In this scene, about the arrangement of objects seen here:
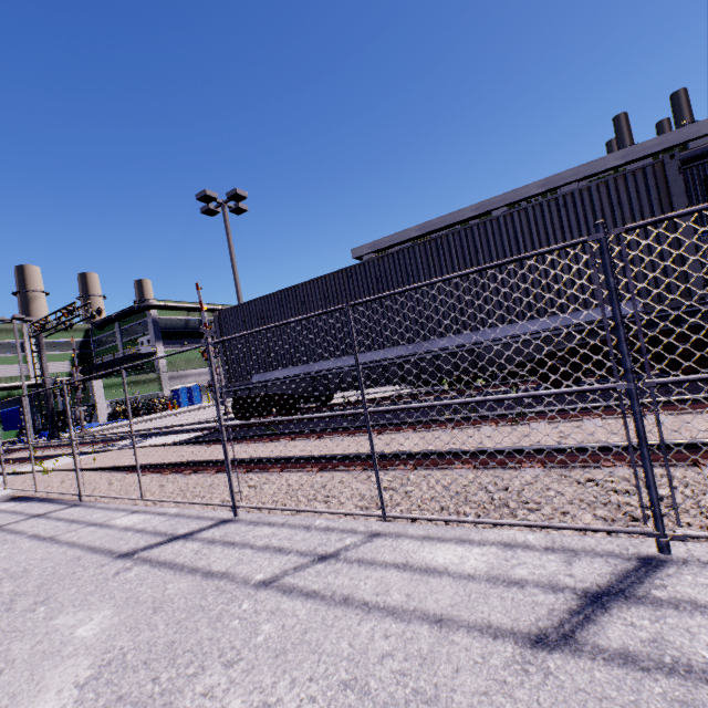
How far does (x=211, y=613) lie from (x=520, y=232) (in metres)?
8.04

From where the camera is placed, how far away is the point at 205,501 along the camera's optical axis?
503cm

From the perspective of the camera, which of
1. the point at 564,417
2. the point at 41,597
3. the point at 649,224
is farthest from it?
the point at 564,417

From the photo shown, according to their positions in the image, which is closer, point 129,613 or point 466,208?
point 129,613

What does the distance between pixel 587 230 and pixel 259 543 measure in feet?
25.5

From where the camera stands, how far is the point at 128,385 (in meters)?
43.4

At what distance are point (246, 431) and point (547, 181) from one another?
22585 millimetres

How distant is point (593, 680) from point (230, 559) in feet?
9.54

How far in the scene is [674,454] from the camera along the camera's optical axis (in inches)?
129

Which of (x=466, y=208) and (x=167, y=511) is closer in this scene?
(x=167, y=511)

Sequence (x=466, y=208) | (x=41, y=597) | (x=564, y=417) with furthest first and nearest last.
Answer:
(x=466, y=208)
(x=564, y=417)
(x=41, y=597)

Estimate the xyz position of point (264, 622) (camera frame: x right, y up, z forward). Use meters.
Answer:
(-0.61, -1.82, 2.41)

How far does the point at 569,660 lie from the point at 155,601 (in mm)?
2964

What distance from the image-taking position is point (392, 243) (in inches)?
1055

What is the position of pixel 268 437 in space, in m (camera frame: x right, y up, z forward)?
(-2.04, -1.99, 8.42)

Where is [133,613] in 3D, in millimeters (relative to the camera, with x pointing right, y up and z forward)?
(-1734, -2038, 2781)

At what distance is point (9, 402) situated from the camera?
150 feet

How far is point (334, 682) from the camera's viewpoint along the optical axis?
185cm

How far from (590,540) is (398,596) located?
1.51 metres

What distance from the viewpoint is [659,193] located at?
6.38 meters

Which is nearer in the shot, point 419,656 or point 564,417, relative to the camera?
point 419,656

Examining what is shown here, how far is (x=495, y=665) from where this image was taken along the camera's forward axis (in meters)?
1.78

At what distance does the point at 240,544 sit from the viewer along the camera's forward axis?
3639 mm
